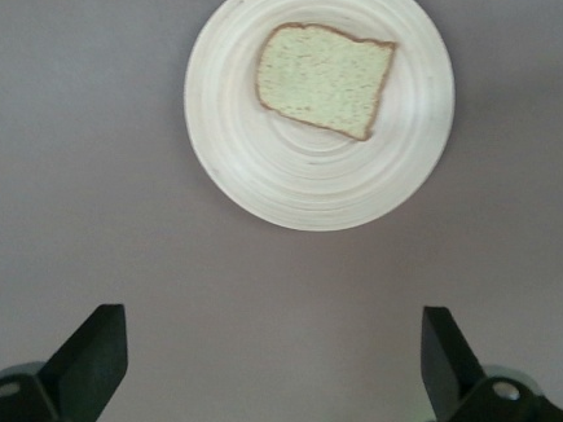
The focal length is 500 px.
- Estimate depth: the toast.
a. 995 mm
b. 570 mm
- b
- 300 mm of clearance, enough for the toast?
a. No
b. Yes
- b
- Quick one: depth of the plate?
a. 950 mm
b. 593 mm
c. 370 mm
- b
